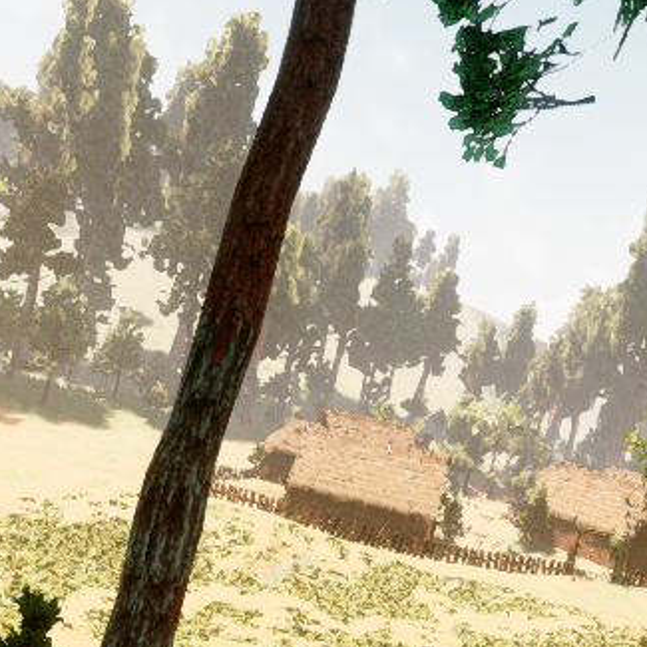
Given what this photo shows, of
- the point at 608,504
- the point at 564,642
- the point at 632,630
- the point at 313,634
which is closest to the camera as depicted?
the point at 313,634

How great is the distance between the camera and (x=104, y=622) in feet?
67.6

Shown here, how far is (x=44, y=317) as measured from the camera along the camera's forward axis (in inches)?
2811

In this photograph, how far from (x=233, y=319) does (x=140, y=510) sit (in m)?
2.07

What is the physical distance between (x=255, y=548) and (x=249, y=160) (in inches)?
1149

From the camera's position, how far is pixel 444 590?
33.3 m

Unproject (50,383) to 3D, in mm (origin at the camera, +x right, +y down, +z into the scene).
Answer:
(-33126, 7818, 79737)

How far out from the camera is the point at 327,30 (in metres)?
6.38

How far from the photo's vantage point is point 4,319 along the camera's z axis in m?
70.6

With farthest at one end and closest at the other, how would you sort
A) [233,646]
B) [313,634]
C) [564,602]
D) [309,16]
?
[564,602]
[313,634]
[233,646]
[309,16]

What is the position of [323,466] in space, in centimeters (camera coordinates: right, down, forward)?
(9, 1210, 5187)

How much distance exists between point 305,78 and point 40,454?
171 feet

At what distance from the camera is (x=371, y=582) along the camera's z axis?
107 ft

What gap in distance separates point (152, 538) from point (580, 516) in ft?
193

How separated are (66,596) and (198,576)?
6.65 meters

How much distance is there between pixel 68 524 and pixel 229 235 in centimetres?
3042

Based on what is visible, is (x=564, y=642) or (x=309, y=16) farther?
(x=564, y=642)

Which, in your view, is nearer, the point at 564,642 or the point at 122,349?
the point at 564,642

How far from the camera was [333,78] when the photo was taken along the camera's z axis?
6488mm

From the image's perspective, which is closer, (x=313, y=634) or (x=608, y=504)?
(x=313, y=634)

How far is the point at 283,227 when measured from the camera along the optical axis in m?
6.53

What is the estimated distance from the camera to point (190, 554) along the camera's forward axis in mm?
6175

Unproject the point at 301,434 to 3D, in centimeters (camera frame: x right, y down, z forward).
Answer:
(-207, 1147, 6327)
